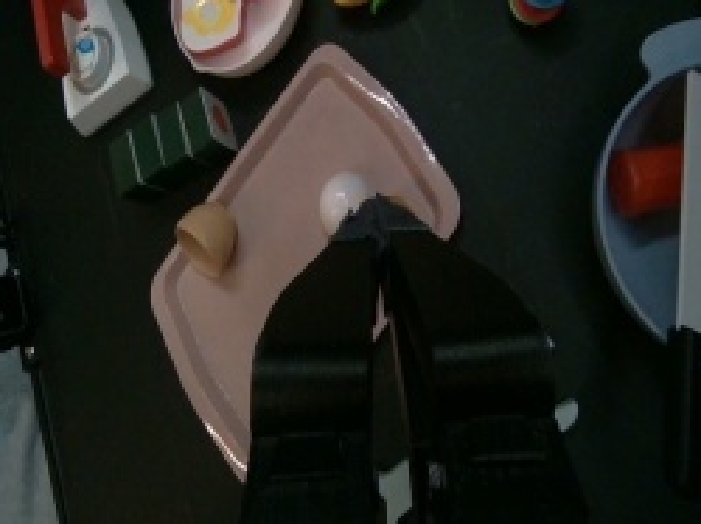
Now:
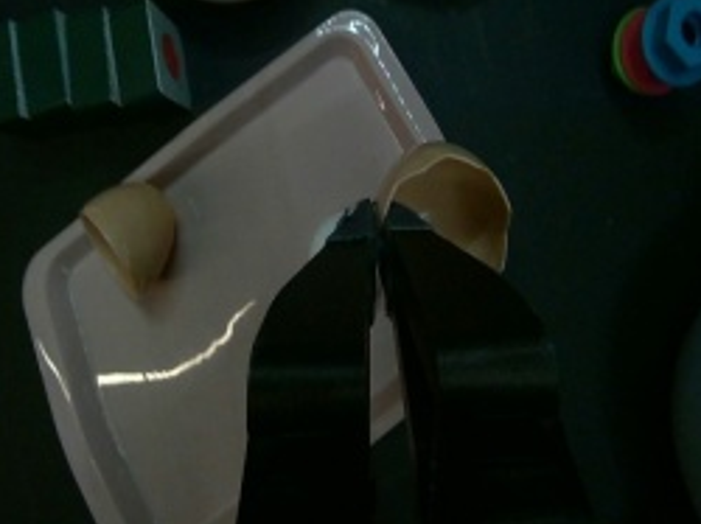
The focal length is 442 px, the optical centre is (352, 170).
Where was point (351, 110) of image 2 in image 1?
[339, 114]
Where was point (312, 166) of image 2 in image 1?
[319, 159]
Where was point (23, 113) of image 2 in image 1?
[140, 180]
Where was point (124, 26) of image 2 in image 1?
[189, 108]
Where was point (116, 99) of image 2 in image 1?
[189, 152]
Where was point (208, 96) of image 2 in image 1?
[248, 139]
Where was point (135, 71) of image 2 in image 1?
[198, 132]
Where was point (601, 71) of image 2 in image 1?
[510, 22]
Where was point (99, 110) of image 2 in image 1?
[181, 165]
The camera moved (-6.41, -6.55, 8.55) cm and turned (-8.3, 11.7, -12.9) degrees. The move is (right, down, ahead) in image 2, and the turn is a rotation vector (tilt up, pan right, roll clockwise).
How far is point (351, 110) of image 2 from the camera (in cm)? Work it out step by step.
Same point in image 1: (339, 114)
Lens distortion: small, but non-square pixels can throw off triangulation
Depth by eye ~ 23.7 cm
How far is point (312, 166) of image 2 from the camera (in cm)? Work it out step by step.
Same point in image 1: (319, 159)
Lens distortion: small
Without the rotation = (319, 159) rotated by (8.3, -11.7, 12.9) degrees = (236, 75)
Disparity in y = 75 - 166 = -91 px
Pixels from centre = 75 - 170 = -95 px
Depth = (focal length * move down - pixels from centre * move ahead) / disparity = (442 * (-6.55) - (-95) * 8.55) / (-91) = (-2895.1 - (-812.25)) / (-91) = -2082.85 / (-91) = 22.9 cm
